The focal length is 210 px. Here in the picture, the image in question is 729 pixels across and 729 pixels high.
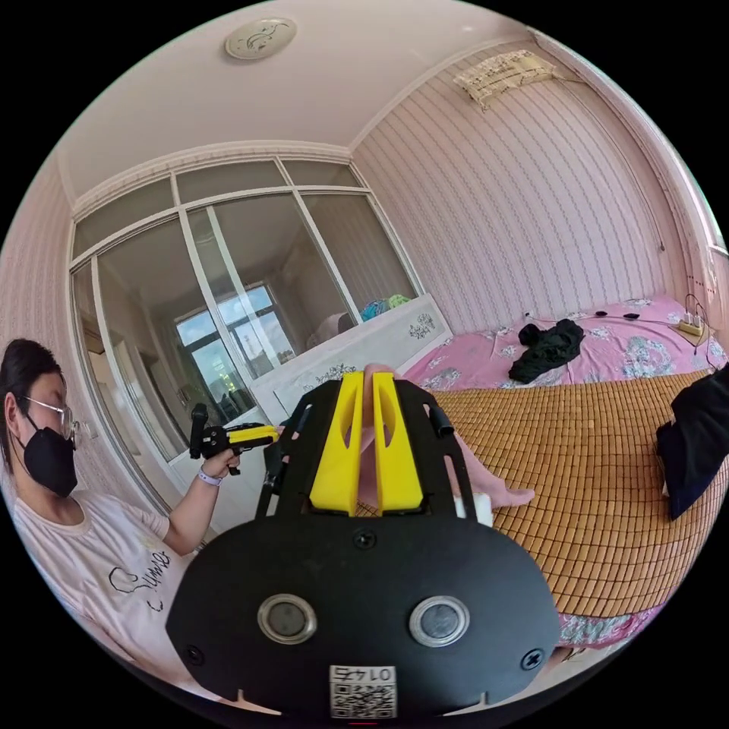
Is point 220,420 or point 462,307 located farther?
point 462,307

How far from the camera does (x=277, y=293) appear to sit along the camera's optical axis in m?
1.477

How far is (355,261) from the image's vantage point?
6.260ft

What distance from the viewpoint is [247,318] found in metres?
1.290

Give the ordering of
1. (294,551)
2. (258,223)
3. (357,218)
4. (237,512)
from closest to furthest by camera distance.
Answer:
(294,551)
(237,512)
(258,223)
(357,218)

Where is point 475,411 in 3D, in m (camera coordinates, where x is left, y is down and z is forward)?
(-0.536, 0.189, 0.943)

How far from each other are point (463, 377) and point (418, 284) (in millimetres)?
1320

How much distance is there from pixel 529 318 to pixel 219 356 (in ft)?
8.109

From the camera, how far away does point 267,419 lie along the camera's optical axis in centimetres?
121.4

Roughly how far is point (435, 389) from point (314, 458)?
4.549 feet

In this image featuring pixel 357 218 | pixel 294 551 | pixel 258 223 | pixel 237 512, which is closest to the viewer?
pixel 294 551

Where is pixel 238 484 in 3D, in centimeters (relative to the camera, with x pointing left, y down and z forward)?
(80.9, 72.2, 111.7)

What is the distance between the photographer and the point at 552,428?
0.589m

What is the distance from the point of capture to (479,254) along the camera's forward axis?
1.574 m

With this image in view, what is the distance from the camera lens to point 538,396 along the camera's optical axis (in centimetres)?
77.3

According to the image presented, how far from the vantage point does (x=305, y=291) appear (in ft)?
5.260

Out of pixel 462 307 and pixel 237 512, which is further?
pixel 462 307

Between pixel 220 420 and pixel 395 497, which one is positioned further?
pixel 220 420

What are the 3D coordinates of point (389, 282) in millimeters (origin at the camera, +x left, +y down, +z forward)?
(-256, -941, 2138)

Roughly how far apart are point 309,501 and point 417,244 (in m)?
2.403

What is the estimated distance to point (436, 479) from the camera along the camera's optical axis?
63 mm

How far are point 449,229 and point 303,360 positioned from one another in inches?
68.44

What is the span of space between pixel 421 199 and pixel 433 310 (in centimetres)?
115.7
